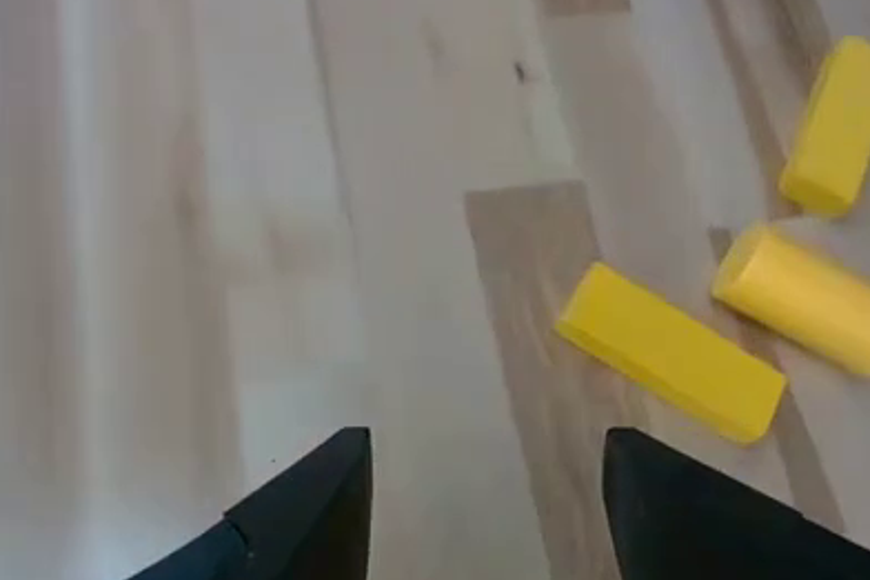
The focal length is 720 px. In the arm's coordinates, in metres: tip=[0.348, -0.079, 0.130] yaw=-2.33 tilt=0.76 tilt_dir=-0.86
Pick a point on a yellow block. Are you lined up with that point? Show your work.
Yellow block: at (622, 321)
Going straight down, the gripper lands at: (421, 552)
Error right in the image ≈ 0.065 m
Error up in the image ≈ 0.071 m
Image right, in the arm's axes = (cos(yaw), sin(yaw)) = (cos(-2.33), sin(-2.33)) = (-0.688, -0.725)
Image up, in the arm's axes = (-sin(yaw), cos(yaw)) = (0.725, -0.688)
Move = error right · image right + error up · image up = 0.065 · (-0.688, -0.725) + 0.071 · (0.725, -0.688) = (0.007, -0.096) m
New position = tip + move = (0.348, -0.079) + (0.007, -0.096) = (0.355, -0.175) m
Distance to move = √(0.007² + (-0.096)²) = 0.096 m
Lined up (within 0.02 m)? 0.096 ≥ 0.02, so no
